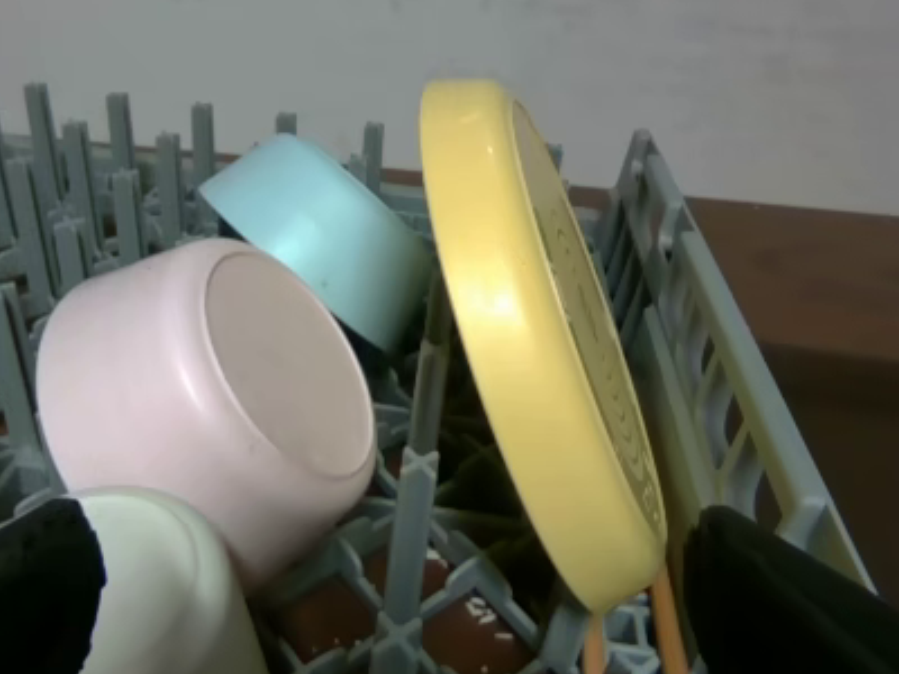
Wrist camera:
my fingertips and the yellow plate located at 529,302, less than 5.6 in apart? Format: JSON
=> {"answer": true}
